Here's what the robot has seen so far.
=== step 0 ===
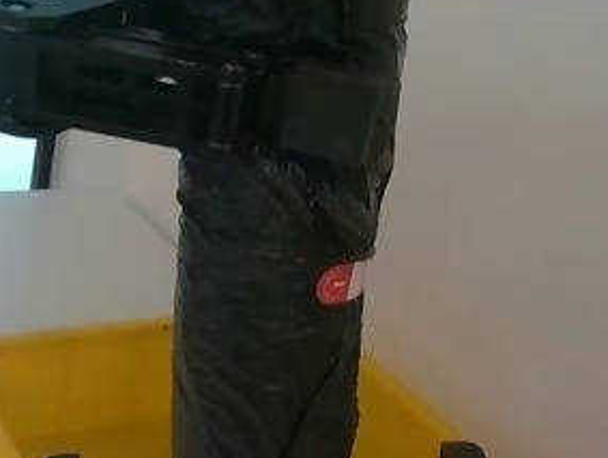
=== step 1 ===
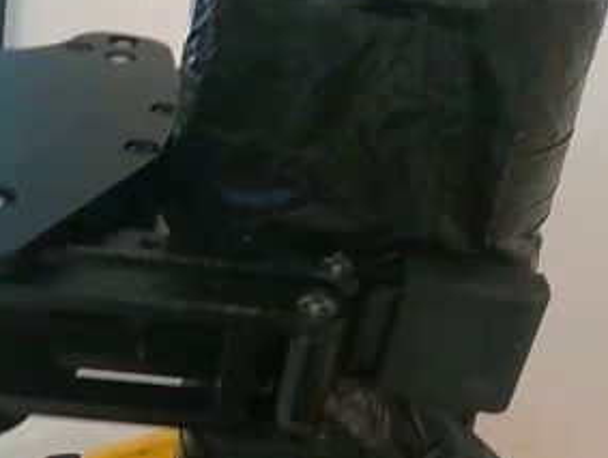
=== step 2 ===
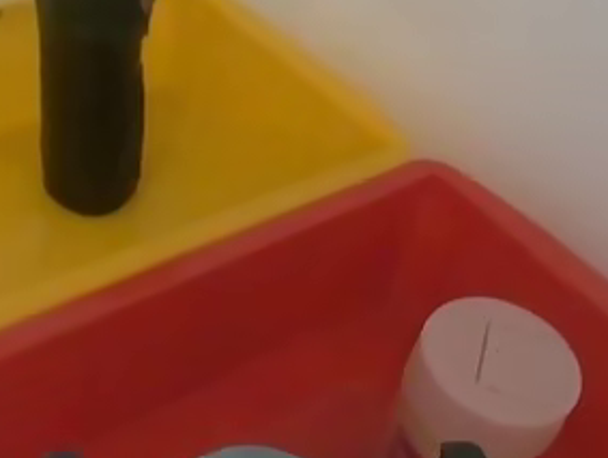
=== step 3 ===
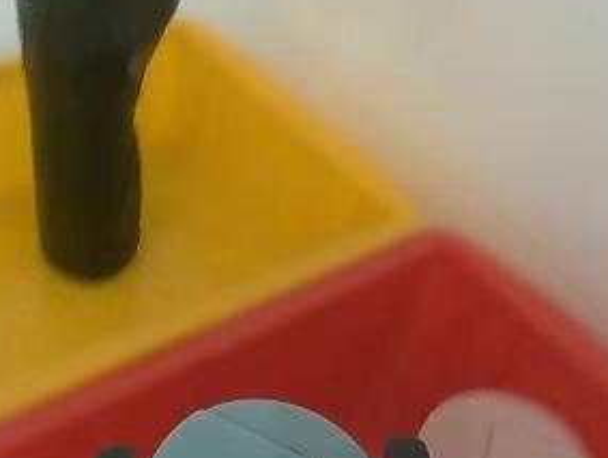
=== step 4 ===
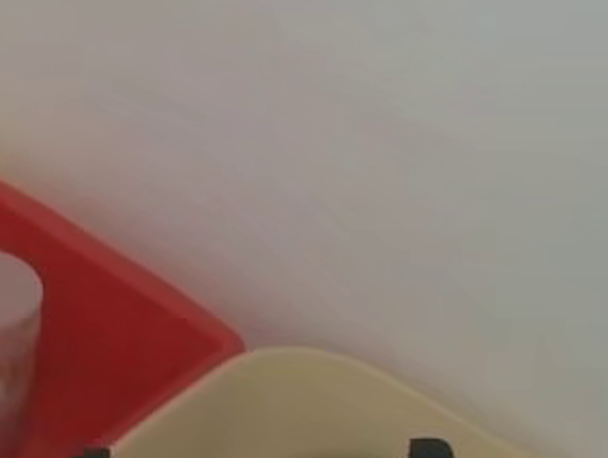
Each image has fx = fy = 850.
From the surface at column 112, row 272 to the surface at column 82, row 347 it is 4.4 centimeters.
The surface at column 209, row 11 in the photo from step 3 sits 46.6 centimeters from the camera.
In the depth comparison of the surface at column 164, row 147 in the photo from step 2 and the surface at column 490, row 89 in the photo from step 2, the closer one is the surface at column 490, row 89 in the photo from step 2.
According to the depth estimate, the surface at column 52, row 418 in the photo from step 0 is 47.8 centimeters from the camera.
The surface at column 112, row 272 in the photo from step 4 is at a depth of 35.5 centimeters.
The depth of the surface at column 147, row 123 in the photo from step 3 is 43.8 centimeters.
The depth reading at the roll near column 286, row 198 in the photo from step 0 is 17.4 centimeters.
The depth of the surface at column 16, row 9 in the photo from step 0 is 15.6 centimeters.
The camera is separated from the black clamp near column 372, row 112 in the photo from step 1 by 10.0 centimeters.
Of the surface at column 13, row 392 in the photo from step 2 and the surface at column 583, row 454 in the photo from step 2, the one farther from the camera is the surface at column 583, row 454 in the photo from step 2.
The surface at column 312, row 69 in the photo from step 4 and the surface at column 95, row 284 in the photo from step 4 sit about 13.1 centimeters from each other.
